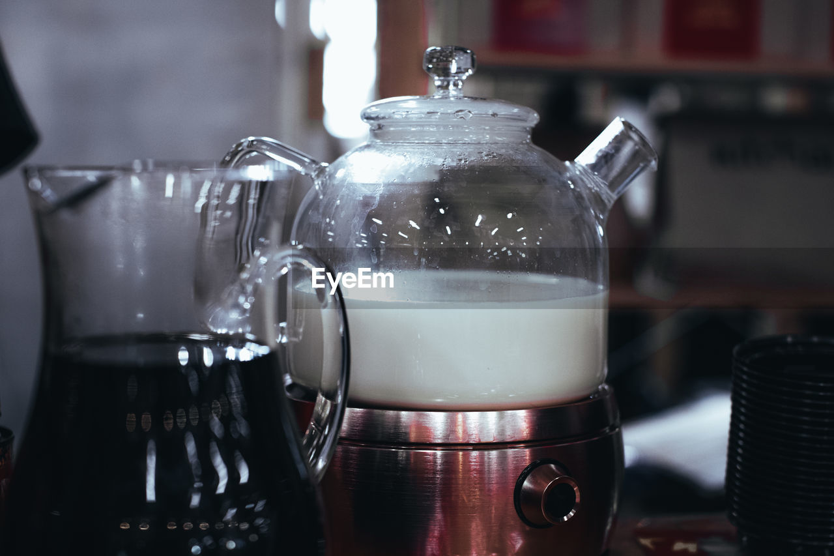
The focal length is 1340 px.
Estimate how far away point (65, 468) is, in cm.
46.7
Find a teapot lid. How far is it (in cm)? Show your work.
Pixel: (449, 100)
Endpoints: (369, 104), (537, 115)
Size in pixels = sqrt((537 - 369)^2 + (115 - 104)^2) = 168 px
Real size: about 7.7 cm
Depth = focal length * real size / size in pixels = 1340 * 7.7 / 168 = 61.4 cm
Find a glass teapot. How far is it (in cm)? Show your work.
Pixel: (464, 247)
Endpoints: (371, 103), (561, 401)
Size in pixels = sqrt((561 - 371)^2 + (401 - 103)^2) = 353 px
Real size: about 15.6 cm
Depth = focal length * real size / size in pixels = 1340 * 15.6 / 353 = 59.2 cm
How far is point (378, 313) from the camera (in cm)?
57.1
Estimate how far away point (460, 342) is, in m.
0.56
